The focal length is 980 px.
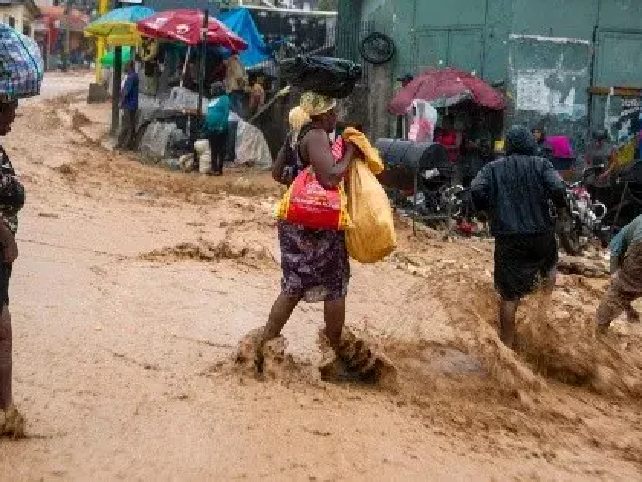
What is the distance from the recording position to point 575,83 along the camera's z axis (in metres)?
18.3

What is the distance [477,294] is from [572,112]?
12.5 meters

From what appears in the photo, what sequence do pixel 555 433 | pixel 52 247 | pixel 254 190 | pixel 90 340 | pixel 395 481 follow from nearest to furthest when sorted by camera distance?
pixel 395 481 → pixel 555 433 → pixel 90 340 → pixel 52 247 → pixel 254 190

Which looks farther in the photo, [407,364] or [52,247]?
[52,247]

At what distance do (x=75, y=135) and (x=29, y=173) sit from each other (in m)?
9.03

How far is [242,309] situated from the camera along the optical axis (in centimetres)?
707

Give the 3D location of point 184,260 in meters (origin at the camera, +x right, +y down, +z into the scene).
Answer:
(-1.21, 0.18, 8.69)

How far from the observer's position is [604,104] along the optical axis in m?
18.2

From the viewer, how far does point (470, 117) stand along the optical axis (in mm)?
18180

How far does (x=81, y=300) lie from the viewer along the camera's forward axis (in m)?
6.77

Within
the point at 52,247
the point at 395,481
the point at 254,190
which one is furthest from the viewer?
the point at 254,190

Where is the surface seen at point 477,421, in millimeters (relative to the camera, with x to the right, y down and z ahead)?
(771, 888, 4788)

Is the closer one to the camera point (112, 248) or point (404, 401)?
point (404, 401)

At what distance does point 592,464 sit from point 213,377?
197cm

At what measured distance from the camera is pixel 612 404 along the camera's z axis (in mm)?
5617

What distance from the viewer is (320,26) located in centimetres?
3162

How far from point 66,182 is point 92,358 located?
31.3ft

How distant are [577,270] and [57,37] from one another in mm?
62230

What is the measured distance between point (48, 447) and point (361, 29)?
2097 centimetres

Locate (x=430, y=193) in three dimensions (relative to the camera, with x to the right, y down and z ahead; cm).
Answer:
(152, -66, 1353)

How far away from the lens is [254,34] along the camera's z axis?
24.5m

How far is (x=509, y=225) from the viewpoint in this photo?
6131 mm
